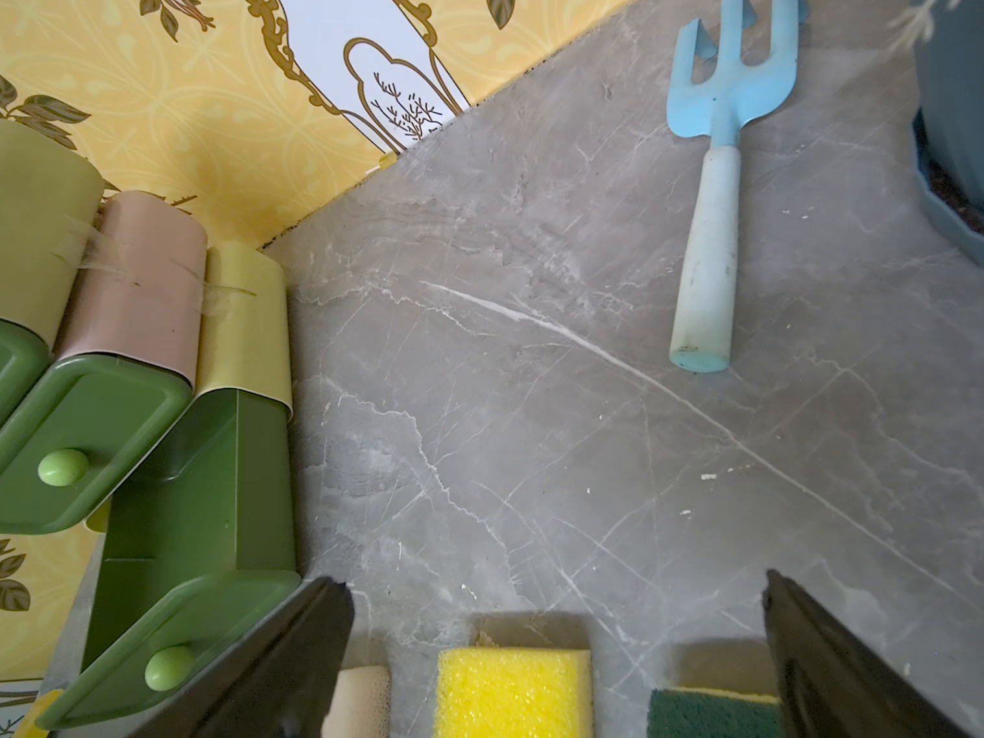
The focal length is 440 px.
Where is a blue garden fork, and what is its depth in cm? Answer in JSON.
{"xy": [743, 91], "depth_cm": 22.0}
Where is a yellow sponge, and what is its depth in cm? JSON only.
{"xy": [510, 693], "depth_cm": 18.4}
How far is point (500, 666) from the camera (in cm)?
19.1
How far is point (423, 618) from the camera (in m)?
0.242
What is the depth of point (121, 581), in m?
0.368
